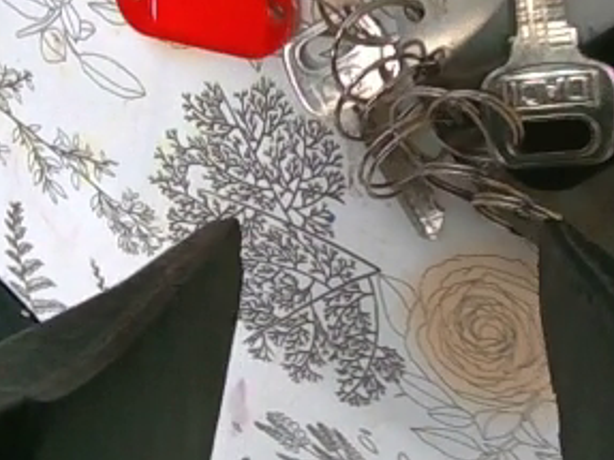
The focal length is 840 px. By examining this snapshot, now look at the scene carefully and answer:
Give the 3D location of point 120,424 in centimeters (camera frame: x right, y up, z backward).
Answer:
(-1.9, -1.9, -9.0)

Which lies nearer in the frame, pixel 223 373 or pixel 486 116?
pixel 223 373

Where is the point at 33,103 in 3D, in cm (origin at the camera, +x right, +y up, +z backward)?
(-7.2, 3.4, -22.7)

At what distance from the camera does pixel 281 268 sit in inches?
8.21

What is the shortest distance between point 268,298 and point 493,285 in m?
0.059

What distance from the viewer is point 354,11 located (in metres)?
0.171

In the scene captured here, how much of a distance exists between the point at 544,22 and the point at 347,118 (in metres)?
0.050

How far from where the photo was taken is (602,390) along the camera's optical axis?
102 millimetres

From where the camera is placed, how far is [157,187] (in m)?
0.218

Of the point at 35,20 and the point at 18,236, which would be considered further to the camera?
the point at 18,236

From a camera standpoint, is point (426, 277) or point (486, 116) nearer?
point (486, 116)

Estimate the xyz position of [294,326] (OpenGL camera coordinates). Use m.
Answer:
(-0.003, -0.023, -0.214)

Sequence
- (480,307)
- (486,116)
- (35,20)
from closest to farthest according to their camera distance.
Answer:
(486,116)
(480,307)
(35,20)

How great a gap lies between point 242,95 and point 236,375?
7.8cm

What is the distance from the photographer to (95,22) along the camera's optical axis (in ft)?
0.677

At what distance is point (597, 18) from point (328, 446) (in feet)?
0.426

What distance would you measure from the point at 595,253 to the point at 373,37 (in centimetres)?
7.2

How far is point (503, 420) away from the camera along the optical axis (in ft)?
0.638

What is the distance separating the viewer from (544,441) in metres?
0.192

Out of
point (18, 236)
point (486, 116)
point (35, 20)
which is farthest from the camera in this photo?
point (18, 236)

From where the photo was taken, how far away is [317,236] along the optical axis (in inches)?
7.85

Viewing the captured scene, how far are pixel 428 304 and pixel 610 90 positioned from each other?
0.222 ft

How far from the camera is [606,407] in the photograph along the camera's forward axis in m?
0.101
